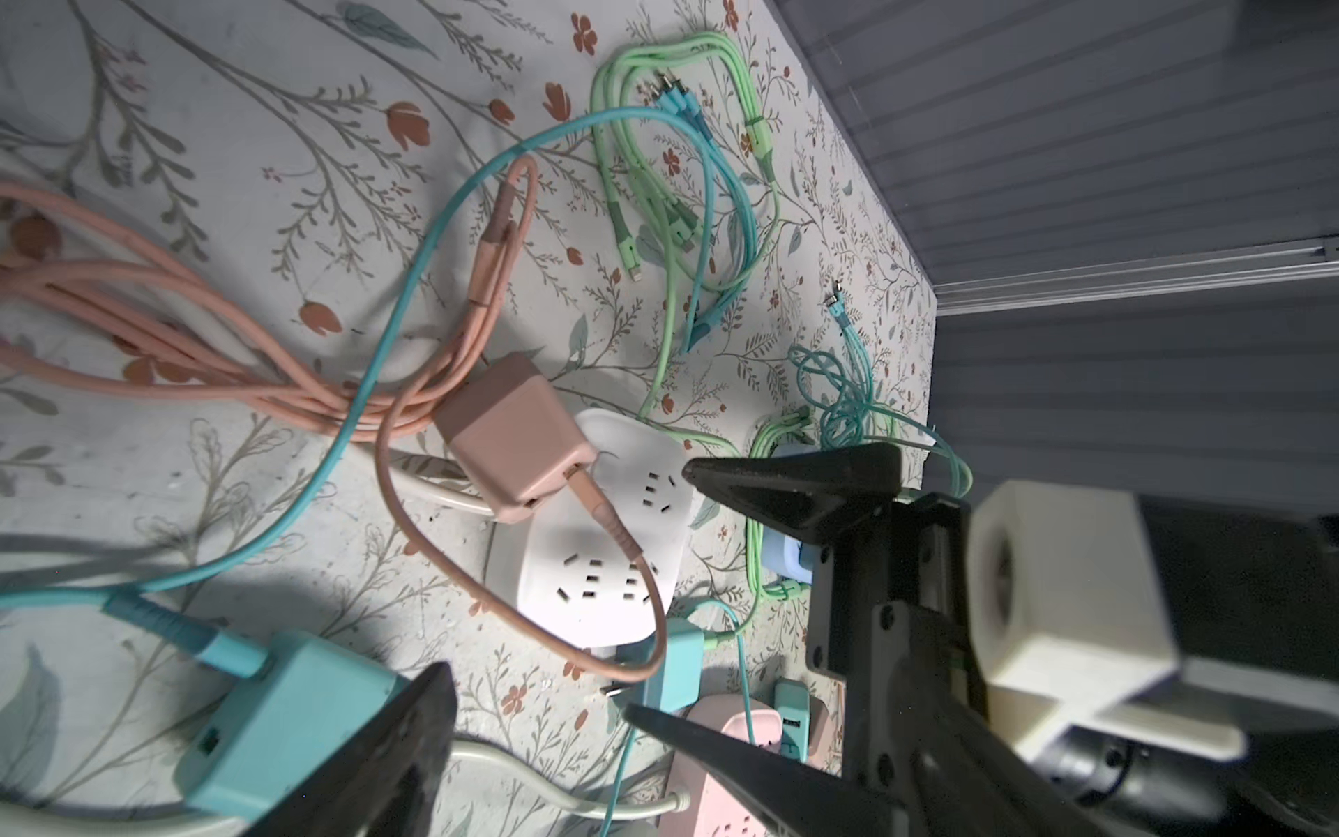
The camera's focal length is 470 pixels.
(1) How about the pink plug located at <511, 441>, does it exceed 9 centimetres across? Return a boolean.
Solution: False
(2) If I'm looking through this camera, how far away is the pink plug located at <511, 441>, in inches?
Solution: 6.5 inches
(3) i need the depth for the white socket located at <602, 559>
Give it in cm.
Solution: 21.1 centimetres
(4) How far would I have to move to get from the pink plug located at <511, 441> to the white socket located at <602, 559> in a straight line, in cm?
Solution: 7.3 centimetres
